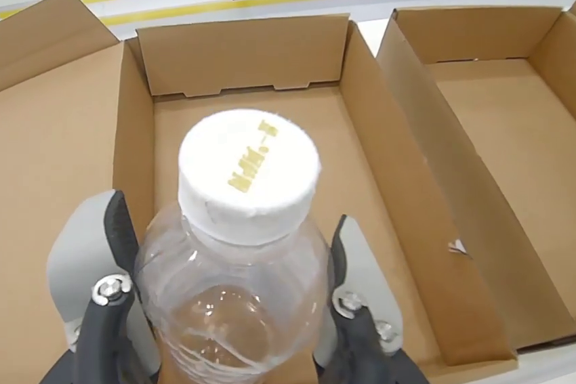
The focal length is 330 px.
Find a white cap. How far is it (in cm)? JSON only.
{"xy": [248, 167], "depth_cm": 7.8}
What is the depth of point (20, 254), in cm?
21.3
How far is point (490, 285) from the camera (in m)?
0.237
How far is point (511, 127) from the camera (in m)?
0.327
